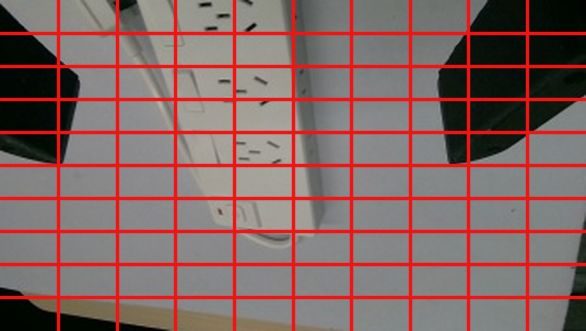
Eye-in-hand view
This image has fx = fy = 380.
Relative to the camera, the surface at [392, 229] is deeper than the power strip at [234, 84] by 7 cm.
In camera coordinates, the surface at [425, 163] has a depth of 24 cm.
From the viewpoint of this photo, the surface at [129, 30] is 22 cm away.
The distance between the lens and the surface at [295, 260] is 35 cm.
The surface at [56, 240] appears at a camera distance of 46 cm.
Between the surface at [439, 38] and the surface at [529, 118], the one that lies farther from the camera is the surface at [439, 38].
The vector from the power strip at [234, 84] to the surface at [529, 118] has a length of 17 cm.
